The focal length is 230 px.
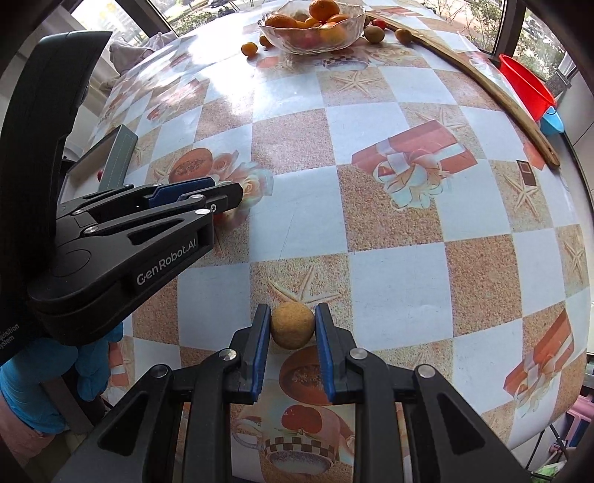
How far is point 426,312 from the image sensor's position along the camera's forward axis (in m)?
0.120

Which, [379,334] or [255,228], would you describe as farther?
[255,228]

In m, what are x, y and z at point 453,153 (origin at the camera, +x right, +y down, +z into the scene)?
(0.126, -0.078, 0.132)

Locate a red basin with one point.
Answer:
(528, 85)

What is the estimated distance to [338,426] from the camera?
0.113 m

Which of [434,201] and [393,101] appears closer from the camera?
[434,201]

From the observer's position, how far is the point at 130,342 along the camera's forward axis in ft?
0.564

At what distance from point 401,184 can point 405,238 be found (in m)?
0.038

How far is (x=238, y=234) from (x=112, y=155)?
8.37 inches

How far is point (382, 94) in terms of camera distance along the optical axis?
0.156 metres

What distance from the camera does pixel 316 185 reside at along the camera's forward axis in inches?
6.04

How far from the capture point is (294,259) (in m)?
0.148

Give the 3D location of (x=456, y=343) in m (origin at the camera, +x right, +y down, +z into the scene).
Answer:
(0.105, 0.057, 0.109)

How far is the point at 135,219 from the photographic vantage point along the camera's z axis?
0.081 metres

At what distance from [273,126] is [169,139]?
0.132 m

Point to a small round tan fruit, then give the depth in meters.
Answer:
(291, 324), 0.108 meters

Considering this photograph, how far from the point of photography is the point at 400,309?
12.5 centimetres

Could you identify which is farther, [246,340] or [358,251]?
[358,251]

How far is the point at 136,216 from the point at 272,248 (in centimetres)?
9.0
